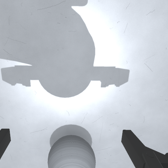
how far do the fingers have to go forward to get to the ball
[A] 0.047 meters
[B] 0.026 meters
[A] 0.047 meters
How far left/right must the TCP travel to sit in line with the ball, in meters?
0.006 meters right
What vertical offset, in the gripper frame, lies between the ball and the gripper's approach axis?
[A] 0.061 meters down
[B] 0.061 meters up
[A] 0.061 meters down
